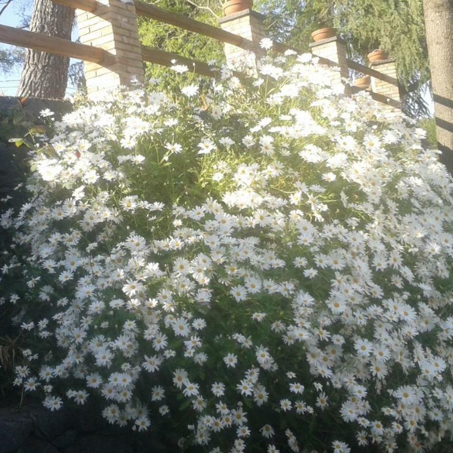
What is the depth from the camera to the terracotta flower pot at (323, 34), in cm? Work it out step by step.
Edge pixels: (311, 37), (336, 30)
Physical size across the line of sight: about 35.1 cm
Size in pixels = sqrt((336 - 311)^2 + (37 - 30)^2) = 26 px
Focal length: about 730 px
Depth = focal length * physical size / size in pixels = 730 * 35.1 / 26 = 985.5 cm
